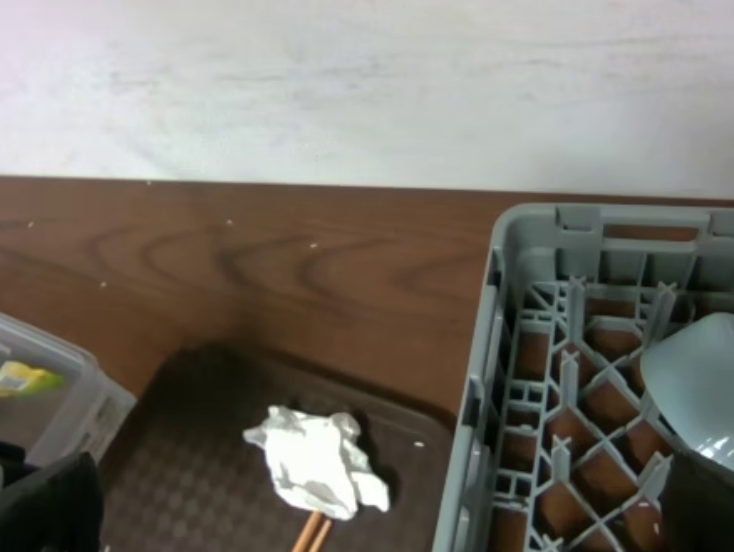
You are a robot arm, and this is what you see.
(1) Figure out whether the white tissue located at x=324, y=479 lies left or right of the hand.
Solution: left
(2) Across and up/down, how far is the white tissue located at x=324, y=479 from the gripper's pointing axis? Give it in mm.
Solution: 51 left, then 222 down
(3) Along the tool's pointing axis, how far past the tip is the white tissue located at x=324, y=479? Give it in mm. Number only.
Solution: 244
